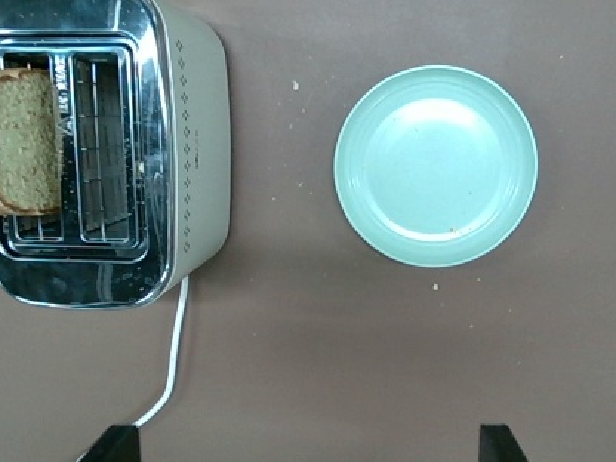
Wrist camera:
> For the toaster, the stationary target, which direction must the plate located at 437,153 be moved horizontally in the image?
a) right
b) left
b
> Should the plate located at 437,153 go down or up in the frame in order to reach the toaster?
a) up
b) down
a
